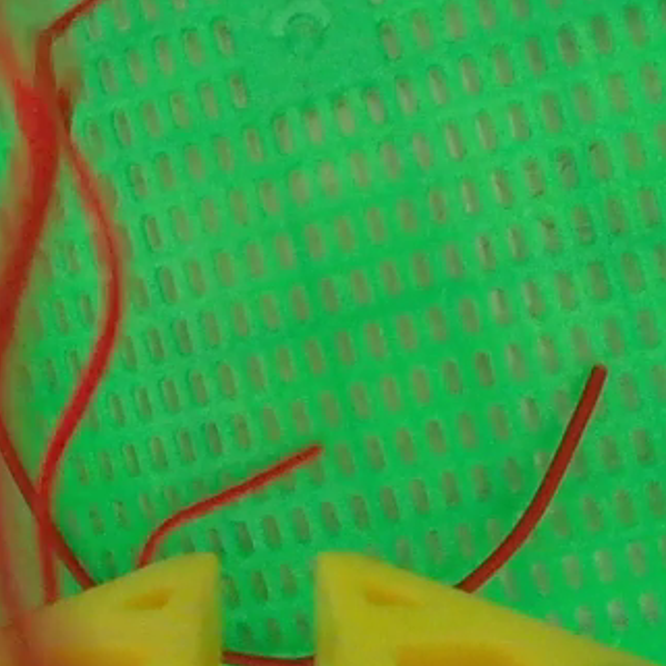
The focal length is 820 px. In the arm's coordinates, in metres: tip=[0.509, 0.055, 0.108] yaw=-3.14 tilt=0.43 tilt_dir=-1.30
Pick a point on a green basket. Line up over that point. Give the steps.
Green basket: at (579, 98)
Where the gripper would land: (312, 431)
Error right in the picture ≈ 0.055 m
Error up in the picture ≈ 0.069 m
Picture right, in the arm's axes = (cos(yaw), sin(yaw)) = (cos(-3.14), sin(-3.14)) = (-1.000, -0.002)
Picture up, in the arm's axes = (-sin(yaw), cos(yaw)) = (0.002, -1.000)
Move = error right · picture right + error up · picture up = 0.055 · (-1.000, -0.002) + 0.069 · (0.002, -1.000) = (-0.055, -0.069) m
Goal = tip + move = (0.509, 0.055) + (-0.055, -0.069) = (0.454, -0.014) m
Length of the move = √((-0.055)² + (-0.069)²) = 0.088 m
Lined up before moving (within 0.02 m)? 0.088 ≥ 0.02, so no
